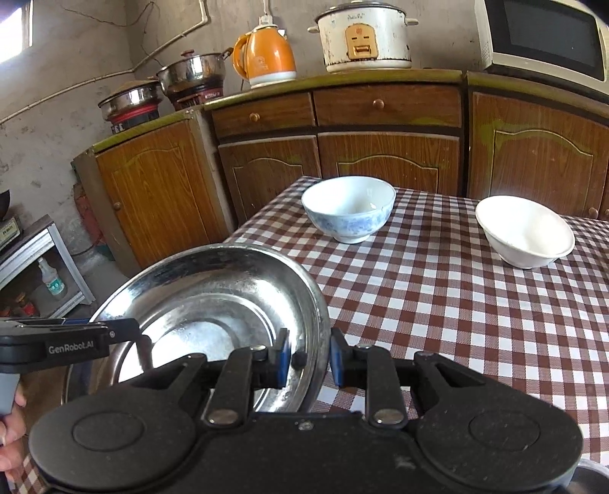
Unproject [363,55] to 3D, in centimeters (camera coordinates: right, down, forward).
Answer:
(15.3, -55.7, 58.1)

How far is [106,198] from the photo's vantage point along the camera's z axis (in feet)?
2.79

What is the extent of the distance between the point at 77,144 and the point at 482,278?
2.06 metres

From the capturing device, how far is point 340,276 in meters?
0.34

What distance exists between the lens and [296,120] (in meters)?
0.69

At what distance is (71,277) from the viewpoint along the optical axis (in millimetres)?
1011

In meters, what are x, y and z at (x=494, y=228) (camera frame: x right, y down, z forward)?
(0.256, -0.051, 0.321)

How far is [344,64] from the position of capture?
626mm

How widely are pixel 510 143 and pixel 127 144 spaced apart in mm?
1093

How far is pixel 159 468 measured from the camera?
0.04 m

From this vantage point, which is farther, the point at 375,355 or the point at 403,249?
the point at 403,249

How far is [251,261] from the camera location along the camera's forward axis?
0.676 feet

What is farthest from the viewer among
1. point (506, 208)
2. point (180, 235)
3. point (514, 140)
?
point (180, 235)

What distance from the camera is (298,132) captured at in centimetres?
71.0

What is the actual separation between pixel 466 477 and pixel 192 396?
0.228 ft

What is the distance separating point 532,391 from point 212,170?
100.6 cm

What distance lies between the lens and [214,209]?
0.98 meters

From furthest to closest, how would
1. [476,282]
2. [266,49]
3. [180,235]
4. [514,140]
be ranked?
[180,235] → [266,49] → [514,140] → [476,282]

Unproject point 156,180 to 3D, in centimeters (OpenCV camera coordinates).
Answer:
(-51.3, -29.8, 84.8)

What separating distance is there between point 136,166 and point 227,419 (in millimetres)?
1004

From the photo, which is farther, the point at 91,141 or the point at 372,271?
the point at 91,141

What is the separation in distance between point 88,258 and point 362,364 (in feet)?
6.35

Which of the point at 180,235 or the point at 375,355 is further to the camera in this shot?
the point at 180,235
